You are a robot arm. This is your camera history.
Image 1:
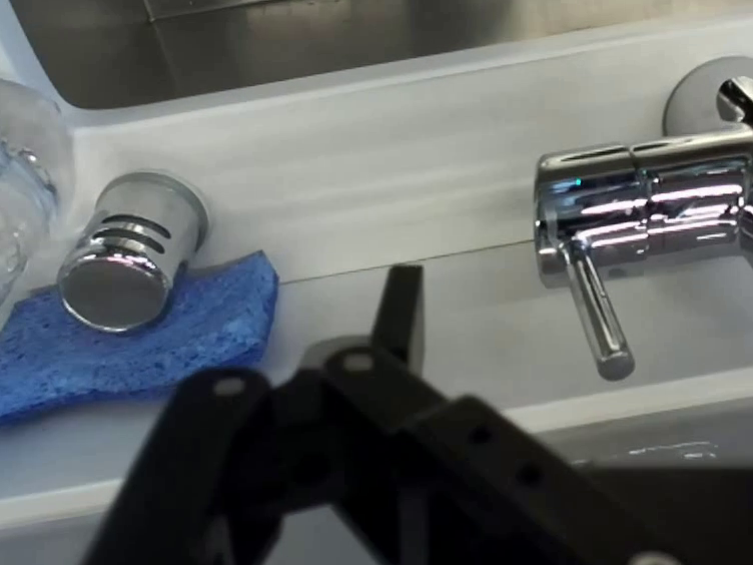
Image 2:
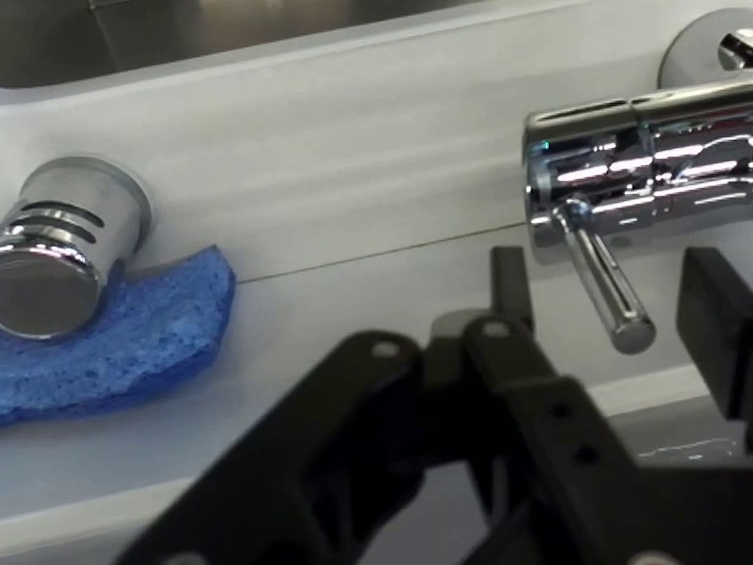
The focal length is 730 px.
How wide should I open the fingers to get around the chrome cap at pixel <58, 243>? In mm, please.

38 mm

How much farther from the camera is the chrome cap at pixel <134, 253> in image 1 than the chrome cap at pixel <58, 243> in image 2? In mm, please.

39 mm

